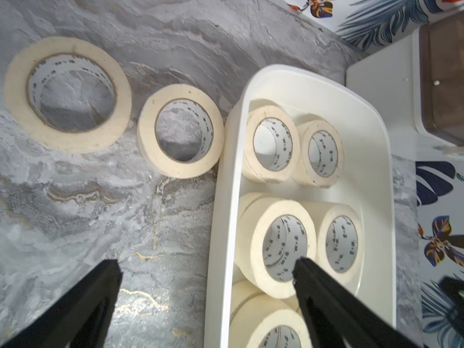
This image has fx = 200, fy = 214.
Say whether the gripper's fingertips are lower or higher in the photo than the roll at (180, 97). lower
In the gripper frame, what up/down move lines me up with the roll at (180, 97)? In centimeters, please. up by 3.8 cm
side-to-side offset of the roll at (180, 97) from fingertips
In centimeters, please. left by 3.4 cm
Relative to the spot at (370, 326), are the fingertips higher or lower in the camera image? higher
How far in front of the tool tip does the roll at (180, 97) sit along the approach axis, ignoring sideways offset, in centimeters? around 20.3 cm
